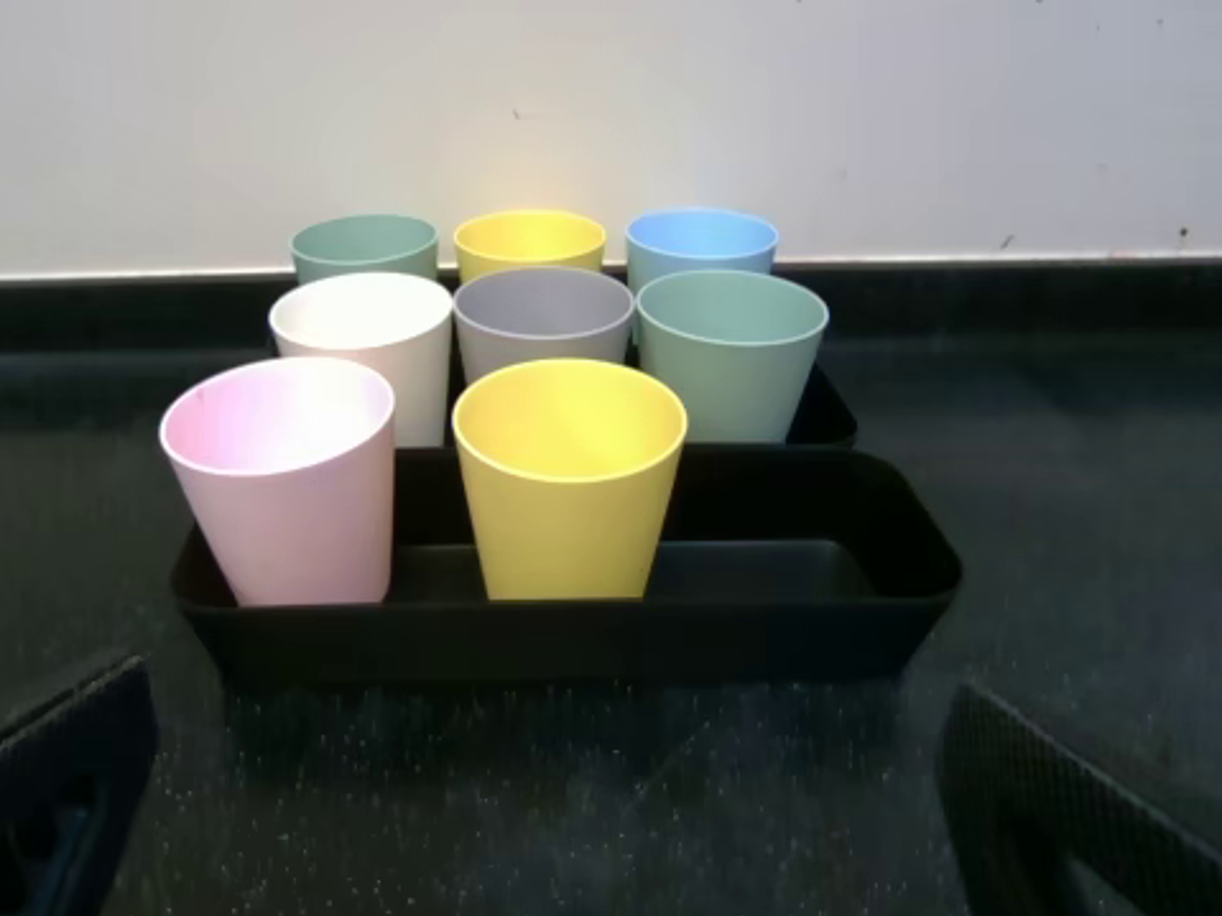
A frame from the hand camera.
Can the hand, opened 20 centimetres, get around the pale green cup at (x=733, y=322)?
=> yes
